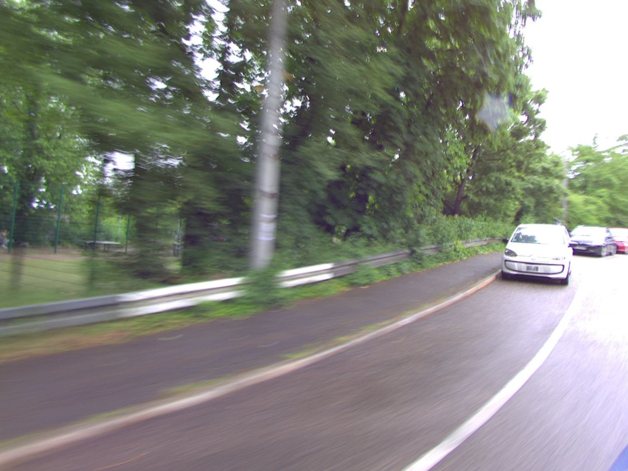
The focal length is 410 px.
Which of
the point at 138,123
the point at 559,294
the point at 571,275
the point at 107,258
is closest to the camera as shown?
the point at 138,123

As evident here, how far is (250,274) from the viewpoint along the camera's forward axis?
263 inches

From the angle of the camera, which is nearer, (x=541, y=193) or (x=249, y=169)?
(x=249, y=169)

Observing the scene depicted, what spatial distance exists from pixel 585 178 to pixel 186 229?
110ft

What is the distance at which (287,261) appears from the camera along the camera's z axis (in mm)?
8299

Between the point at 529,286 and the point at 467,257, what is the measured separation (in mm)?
4530

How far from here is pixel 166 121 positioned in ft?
21.0

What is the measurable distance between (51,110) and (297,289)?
4.49 metres

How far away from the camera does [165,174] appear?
7036 millimetres

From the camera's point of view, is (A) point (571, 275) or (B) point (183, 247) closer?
(B) point (183, 247)

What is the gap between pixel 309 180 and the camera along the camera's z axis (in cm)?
975

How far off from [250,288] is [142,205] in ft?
7.87

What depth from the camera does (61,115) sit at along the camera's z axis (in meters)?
5.39

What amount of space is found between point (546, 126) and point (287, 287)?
60.8 feet

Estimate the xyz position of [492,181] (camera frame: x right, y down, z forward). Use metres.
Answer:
(9.49, -2.75, 21.61)

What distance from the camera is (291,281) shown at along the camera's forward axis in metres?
7.34

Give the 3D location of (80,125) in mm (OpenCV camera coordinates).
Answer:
(-3178, -1450, 5652)

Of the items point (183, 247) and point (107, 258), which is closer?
point (107, 258)

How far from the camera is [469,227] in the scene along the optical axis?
15529 millimetres

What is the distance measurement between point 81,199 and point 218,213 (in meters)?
2.42

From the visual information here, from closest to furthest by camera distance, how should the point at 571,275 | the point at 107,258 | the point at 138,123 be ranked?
the point at 138,123 < the point at 107,258 < the point at 571,275

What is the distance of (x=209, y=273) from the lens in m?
7.43

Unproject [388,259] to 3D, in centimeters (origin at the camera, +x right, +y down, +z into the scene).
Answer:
(187, 58, 1029)
